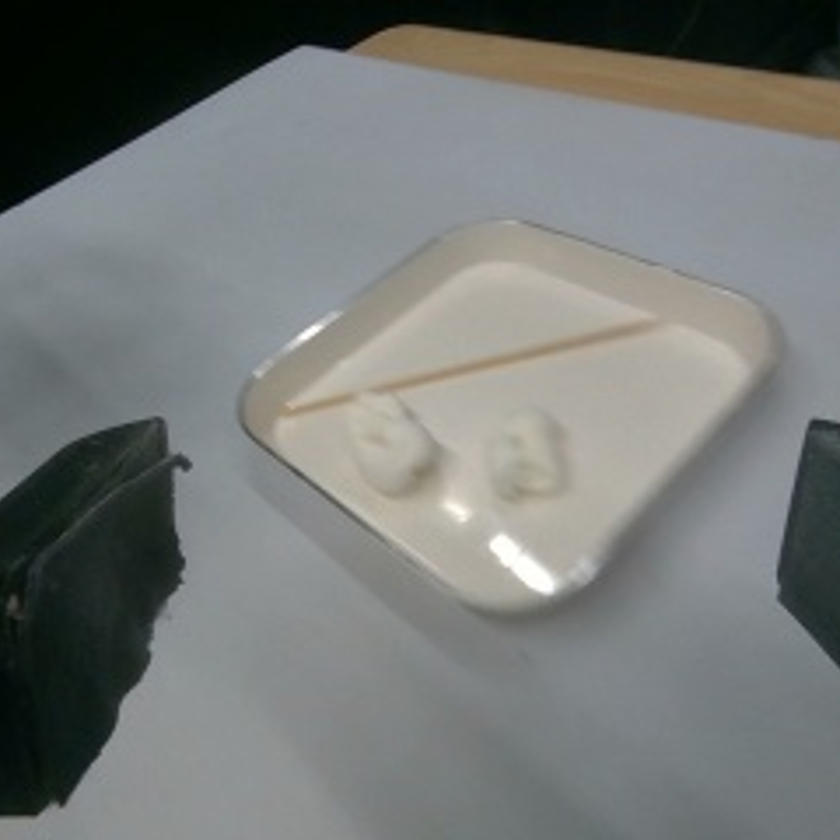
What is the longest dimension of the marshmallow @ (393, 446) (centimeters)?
3.7 cm
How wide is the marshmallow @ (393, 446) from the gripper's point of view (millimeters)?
24 mm
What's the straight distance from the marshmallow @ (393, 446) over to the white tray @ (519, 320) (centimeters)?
8.3 cm
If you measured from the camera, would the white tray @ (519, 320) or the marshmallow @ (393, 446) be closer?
The marshmallow
